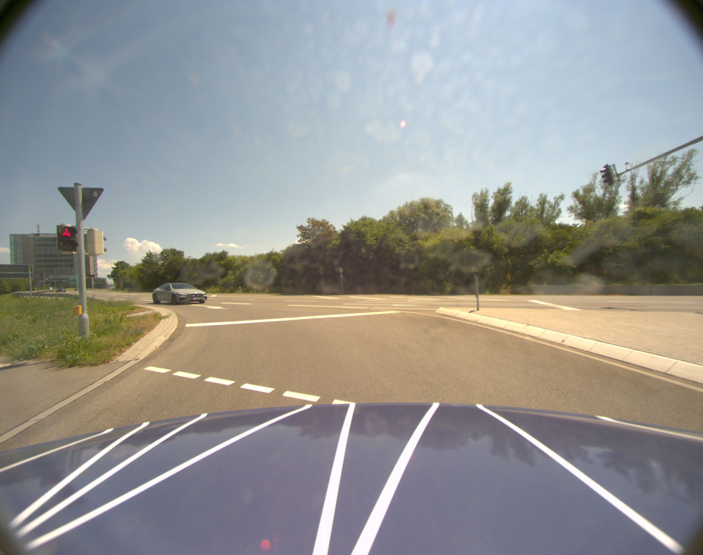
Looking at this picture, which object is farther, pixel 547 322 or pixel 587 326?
pixel 547 322

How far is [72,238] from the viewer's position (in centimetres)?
528

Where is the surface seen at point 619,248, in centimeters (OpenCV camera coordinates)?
(2395, -288, 2222)

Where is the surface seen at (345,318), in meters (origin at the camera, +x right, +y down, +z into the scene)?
(-0.29, 1.48, 9.62)

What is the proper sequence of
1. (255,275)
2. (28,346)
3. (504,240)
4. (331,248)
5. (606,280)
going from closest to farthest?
(28,346), (606,280), (504,240), (331,248), (255,275)

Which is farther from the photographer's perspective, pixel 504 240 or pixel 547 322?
pixel 504 240

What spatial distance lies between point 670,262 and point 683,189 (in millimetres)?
15261

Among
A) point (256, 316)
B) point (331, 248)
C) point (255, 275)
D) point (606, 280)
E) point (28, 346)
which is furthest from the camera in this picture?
point (255, 275)

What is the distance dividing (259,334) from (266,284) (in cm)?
3392

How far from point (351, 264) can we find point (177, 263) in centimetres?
4486

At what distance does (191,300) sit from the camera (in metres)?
15.9

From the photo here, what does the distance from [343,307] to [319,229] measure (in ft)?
69.6

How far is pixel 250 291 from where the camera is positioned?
40.0 m

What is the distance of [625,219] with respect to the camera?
23.1 meters

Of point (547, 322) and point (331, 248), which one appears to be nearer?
point (547, 322)

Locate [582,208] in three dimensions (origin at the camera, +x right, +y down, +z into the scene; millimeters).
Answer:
(29793, -9256, 32015)

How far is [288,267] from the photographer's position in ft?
135

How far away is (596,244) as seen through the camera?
23.5m

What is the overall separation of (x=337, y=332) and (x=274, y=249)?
126 ft

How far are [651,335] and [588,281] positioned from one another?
893 inches

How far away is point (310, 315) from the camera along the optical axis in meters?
10.6

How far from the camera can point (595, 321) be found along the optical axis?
7.03 meters

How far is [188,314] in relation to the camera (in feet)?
38.1
